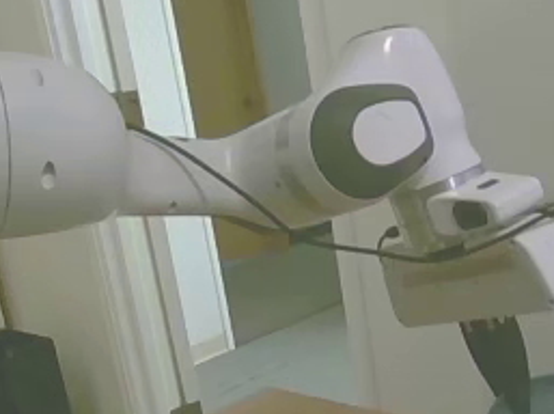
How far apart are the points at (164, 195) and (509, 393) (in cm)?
33.8
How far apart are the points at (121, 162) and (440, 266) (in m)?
0.31
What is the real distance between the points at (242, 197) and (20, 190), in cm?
23.7
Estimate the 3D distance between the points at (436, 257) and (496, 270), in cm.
5.5
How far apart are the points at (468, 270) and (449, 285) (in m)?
0.03
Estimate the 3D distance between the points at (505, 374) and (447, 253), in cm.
12.2
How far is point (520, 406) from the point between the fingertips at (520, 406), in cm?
1.4
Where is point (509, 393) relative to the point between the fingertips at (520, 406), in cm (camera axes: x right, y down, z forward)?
-1.2, -1.3, -1.4
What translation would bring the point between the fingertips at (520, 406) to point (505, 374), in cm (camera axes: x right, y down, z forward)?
-1.6, -3.1, -2.0
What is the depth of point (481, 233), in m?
0.67
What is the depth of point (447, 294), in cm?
74.4
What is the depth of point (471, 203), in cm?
66.2
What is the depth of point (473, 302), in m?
0.72
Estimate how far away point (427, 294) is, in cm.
76.3
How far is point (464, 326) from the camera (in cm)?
75.6
